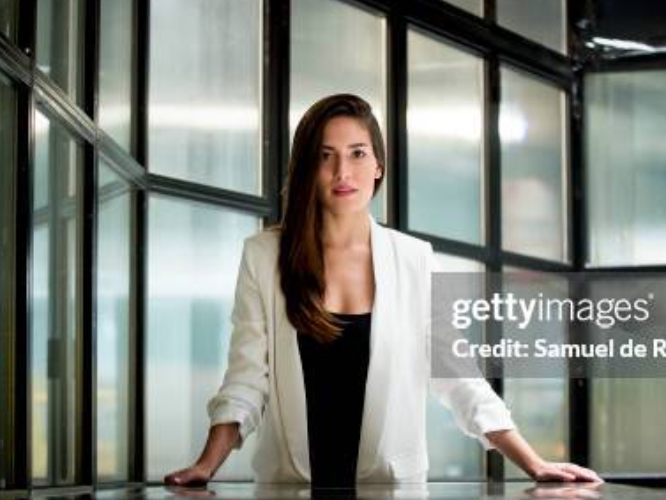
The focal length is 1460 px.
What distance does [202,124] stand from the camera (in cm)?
568

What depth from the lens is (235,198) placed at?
5.72m

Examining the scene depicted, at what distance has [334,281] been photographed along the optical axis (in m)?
3.17

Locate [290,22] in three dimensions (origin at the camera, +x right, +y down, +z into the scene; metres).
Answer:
(-0.18, -0.96, 6.14)

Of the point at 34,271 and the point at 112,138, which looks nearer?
the point at 34,271

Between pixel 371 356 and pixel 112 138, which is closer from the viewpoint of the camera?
pixel 371 356

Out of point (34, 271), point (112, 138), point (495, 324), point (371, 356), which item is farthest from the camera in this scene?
point (495, 324)

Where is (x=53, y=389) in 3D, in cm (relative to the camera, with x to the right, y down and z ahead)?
(-85, 42, 443)

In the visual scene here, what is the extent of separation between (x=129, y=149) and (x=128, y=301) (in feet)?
1.82

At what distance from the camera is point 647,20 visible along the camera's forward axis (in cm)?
787

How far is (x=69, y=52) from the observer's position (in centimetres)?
452

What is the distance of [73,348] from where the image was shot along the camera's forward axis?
4688 mm

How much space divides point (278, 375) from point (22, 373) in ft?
3.23

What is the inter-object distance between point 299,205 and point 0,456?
1.04 m

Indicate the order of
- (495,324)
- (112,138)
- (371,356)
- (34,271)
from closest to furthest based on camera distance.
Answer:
(371,356)
(34,271)
(112,138)
(495,324)

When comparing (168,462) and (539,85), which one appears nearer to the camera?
(168,462)

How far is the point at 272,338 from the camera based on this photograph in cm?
307

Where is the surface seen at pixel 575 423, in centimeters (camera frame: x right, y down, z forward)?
(125, 90, 758)

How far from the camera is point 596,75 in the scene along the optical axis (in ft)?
25.8

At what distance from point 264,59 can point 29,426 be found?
2646 mm

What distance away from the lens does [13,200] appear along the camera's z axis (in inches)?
148

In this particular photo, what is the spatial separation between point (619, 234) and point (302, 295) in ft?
16.5

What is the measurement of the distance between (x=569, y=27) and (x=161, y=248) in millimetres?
3279
